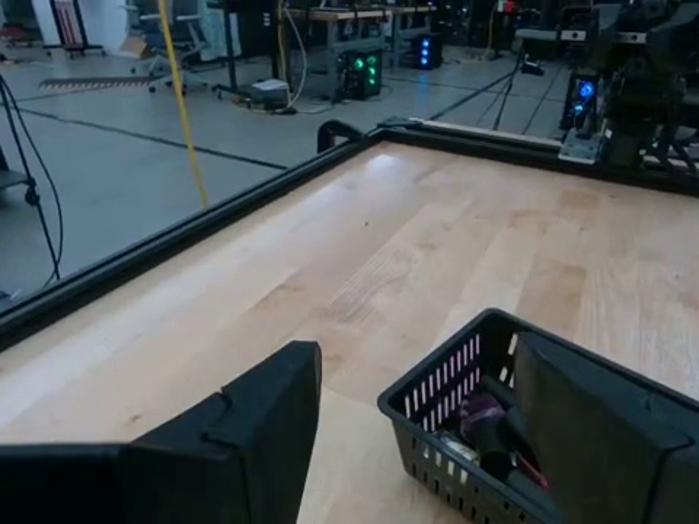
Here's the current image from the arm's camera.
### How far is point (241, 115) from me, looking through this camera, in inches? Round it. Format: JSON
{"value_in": 170}

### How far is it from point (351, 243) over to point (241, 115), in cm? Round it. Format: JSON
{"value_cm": 417}

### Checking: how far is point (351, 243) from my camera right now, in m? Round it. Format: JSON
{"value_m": 0.47}

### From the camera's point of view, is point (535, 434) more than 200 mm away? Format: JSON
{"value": false}

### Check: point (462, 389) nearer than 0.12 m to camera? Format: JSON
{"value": false}

